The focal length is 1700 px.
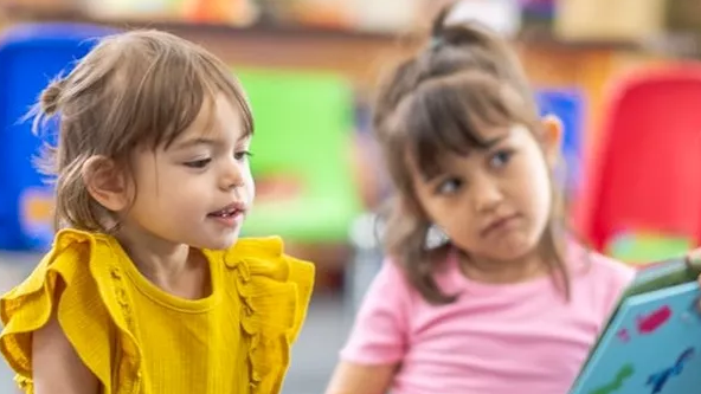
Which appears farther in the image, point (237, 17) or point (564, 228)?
point (237, 17)

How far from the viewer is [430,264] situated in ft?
5.71

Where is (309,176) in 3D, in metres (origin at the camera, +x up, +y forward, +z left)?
(0.03, 2.94, 0.07)

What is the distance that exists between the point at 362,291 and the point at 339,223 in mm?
134

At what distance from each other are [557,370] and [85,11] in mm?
1829

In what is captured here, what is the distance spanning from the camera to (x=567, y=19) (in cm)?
419

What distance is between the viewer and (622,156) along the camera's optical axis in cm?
270

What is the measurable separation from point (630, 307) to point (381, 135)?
801mm

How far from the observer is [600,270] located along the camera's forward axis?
1760 mm

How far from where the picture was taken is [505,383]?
1.68 m

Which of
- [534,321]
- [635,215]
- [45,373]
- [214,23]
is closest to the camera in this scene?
[45,373]

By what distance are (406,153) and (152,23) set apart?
142cm

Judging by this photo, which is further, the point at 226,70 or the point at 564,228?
the point at 564,228

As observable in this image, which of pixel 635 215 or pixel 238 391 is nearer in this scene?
pixel 238 391

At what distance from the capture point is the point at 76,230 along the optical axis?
128cm

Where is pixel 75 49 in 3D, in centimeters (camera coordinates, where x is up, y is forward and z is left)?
(20, 240, 38)

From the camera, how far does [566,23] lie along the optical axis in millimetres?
4179

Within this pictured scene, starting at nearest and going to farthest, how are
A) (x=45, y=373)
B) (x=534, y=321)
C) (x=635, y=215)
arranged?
(x=45, y=373)
(x=534, y=321)
(x=635, y=215)

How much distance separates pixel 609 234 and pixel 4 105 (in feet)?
3.11

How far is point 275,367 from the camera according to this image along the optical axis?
136 centimetres

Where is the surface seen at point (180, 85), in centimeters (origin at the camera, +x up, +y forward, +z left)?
(8, 129, 13)

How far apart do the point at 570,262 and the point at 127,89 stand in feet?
2.04

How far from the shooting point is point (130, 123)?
1.28 meters
